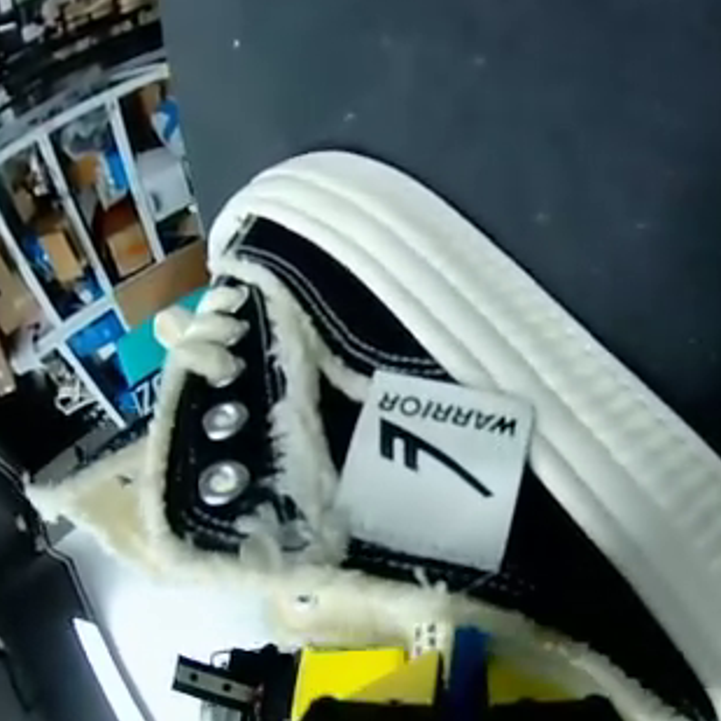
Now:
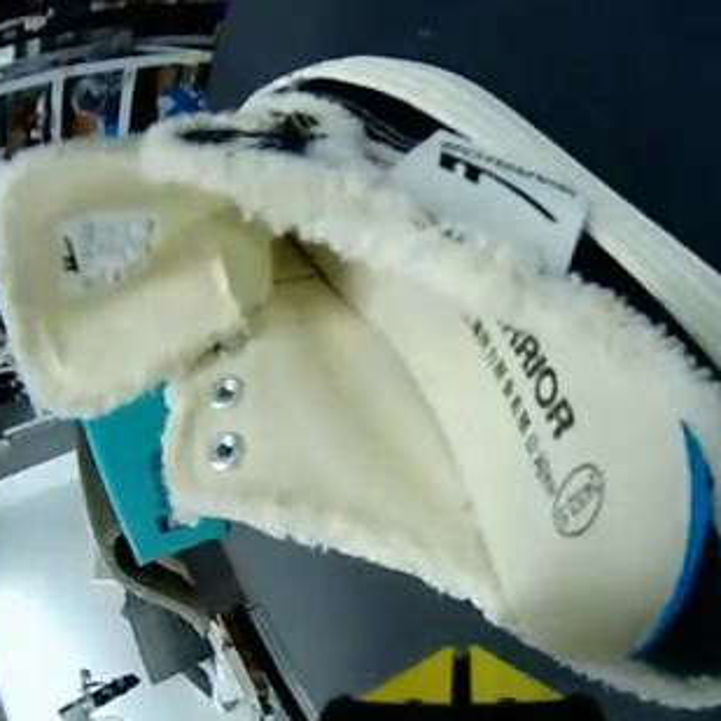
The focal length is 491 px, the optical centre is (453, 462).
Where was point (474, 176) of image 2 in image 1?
[413, 455]
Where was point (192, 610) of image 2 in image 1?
hidden
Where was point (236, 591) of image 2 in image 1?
hidden
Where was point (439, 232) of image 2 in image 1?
[389, 586]
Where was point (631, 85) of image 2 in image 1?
[572, 211]
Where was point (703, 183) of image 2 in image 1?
[665, 337]
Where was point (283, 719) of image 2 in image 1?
hidden
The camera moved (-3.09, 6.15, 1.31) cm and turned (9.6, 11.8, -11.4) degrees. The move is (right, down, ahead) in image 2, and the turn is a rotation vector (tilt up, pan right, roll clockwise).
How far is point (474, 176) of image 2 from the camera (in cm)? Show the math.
Same point in image 1: (413, 455)
Lens distortion: too large to triangulate
Estimated depth ≈ 7.6 cm
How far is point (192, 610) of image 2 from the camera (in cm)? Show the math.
Same point in image 1: hidden, so can't triangulate
Estimated depth ≈ 185.5 cm
